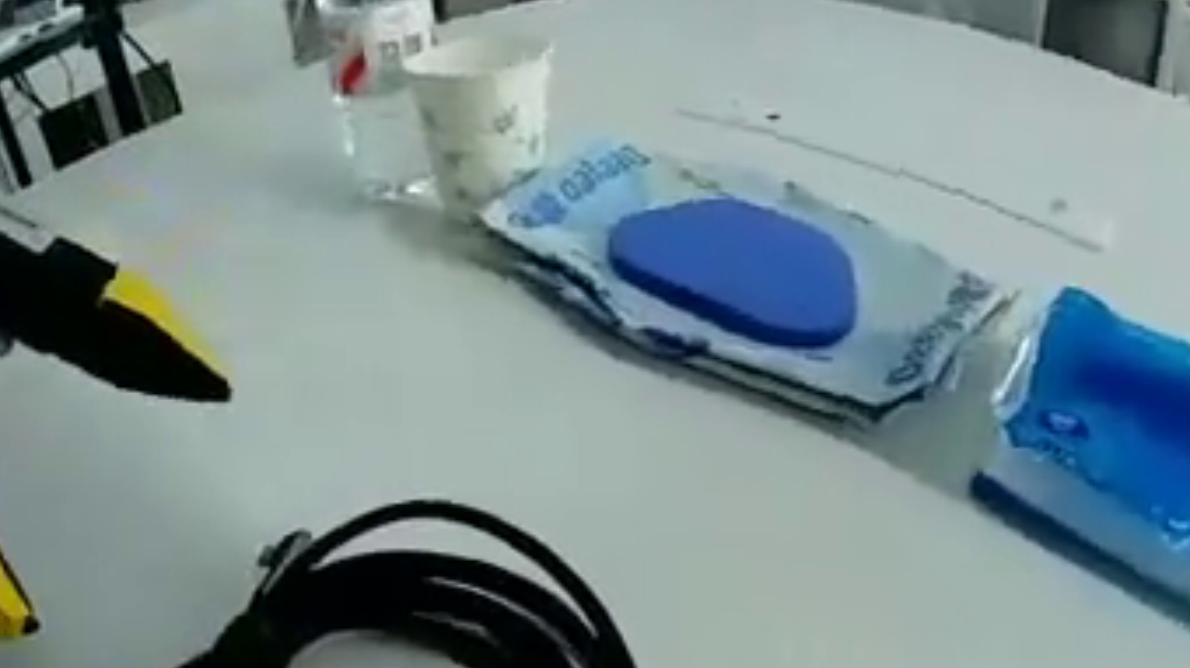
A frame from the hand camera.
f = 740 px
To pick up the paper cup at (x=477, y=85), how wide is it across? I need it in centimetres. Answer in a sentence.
Side to side, the width of the paper cup at (x=477, y=85) is about 5.9 cm.

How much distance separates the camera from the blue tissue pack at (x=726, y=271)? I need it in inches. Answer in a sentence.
The blue tissue pack at (x=726, y=271) has a depth from the camera of 11.4 in.

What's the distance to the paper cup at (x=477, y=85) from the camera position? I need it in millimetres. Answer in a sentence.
In camera coordinates, the paper cup at (x=477, y=85) has a depth of 314 mm.

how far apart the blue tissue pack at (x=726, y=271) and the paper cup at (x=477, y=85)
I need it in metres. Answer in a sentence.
The blue tissue pack at (x=726, y=271) and the paper cup at (x=477, y=85) sit about 0.139 m from each other.

